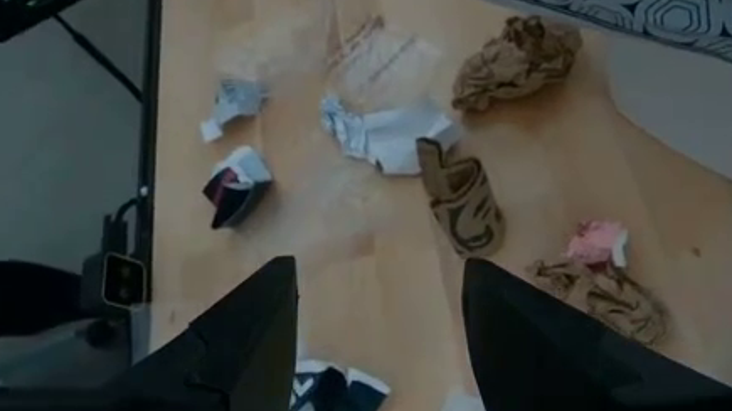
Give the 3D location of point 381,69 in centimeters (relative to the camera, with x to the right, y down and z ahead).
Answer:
(1.2, -11.2, 45.2)

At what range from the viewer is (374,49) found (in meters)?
0.46

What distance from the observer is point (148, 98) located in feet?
1.80

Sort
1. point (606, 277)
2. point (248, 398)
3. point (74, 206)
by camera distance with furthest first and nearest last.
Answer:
point (74, 206), point (606, 277), point (248, 398)

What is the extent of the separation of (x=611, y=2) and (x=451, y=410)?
245 mm

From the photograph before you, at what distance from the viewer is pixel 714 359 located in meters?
0.30

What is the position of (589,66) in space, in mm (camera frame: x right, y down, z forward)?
(154, -96, 388)

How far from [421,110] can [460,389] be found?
0.624 ft

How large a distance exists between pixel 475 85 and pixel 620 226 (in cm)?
13.1

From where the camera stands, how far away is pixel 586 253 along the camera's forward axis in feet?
1.07

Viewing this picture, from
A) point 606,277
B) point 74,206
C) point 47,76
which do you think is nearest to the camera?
point 606,277

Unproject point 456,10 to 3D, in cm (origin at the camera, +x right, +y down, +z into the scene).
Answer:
(7.3, -15.8, 44.6)

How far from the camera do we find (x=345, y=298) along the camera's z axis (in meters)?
0.39

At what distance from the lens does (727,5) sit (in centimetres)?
17.2

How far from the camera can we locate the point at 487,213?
1.111 feet

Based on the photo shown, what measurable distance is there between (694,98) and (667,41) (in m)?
0.16

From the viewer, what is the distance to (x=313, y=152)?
445 millimetres

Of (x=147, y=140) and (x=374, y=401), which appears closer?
(x=374, y=401)

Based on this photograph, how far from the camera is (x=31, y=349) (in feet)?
4.38

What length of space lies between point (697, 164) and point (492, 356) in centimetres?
30.9

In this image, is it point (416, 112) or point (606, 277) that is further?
point (416, 112)

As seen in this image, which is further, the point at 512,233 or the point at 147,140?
the point at 147,140

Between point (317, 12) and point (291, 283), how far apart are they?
0.45 m
